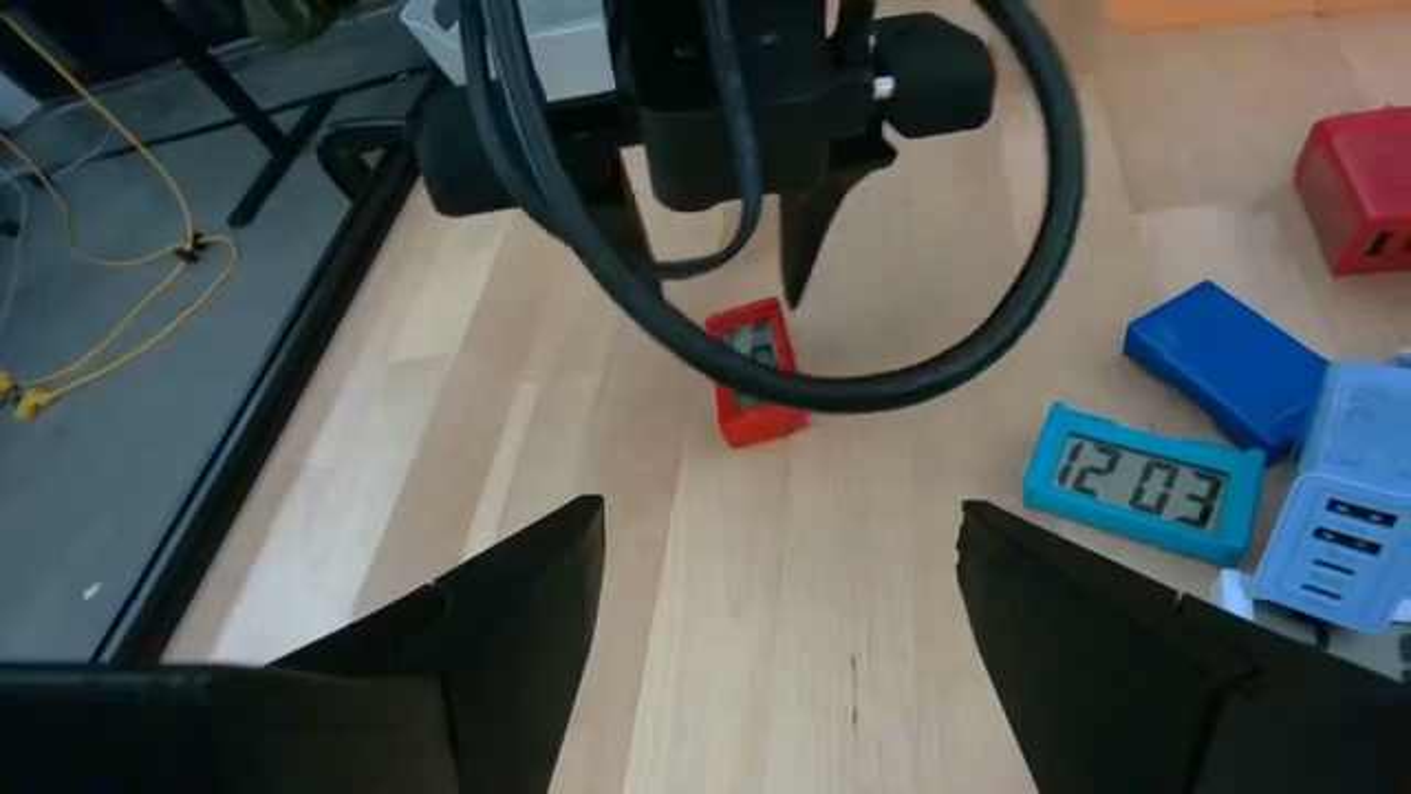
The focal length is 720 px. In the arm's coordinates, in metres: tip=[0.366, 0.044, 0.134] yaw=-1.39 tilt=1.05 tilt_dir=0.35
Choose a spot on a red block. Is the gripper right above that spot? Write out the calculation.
Red block: at (1363, 188)
Where the gripper would land: (883, 749)
Offset right in the picture ≈ 0.192 m
Offset up in the picture ≈ 0.157 m
Picture right, in the arm's axes = (cos(yaw), sin(yaw)) = (cos(-1.39), sin(-1.39)) = (0.180, -0.984)
Picture up, in the arm's axes = (-sin(yaw), cos(yaw)) = (0.984, 0.180)
Move = offset right × picture right + offset up × picture up = 0.192 × (0.180, -0.984) + 0.157 × (0.984, 0.180) = (0.189, -0.161) m
New position = tip + move = (0.366, 0.044) + (0.189, -0.161) = (0.555, -0.117) m
Distance to move = √(0.189² + (-0.161)²) = 0.248 m
Lined up (within 0.02 m)? 0.248 ≥ 0.02, so no
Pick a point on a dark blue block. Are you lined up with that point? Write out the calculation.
Dark blue block: at (1224, 362)
Where the gripper would land: (883, 749)
Offset right in the picture ≈ 0.131 m
Offset up in the picture ≈ 0.104 m
Picture right, in the arm's axes = (cos(yaw), sin(yaw)) = (cos(-1.39), sin(-1.39)) = (0.180, -0.984)
Picture up, in the arm's axes = (-sin(yaw), cos(yaw)) = (0.984, 0.180)
Move = offset right × picture right + offset up × picture up = 0.131 × (0.180, -0.984) + 0.104 × (0.984, 0.180) = (0.126, -0.110) m
New position = tip + move = (0.366, 0.044) + (0.126, -0.110) = (0.492, -0.066) m
Distance to move = √(0.126² + (-0.110)²) = 0.167 m
Lined up (within 0.02 m)? 0.167 ≥ 0.02, so no
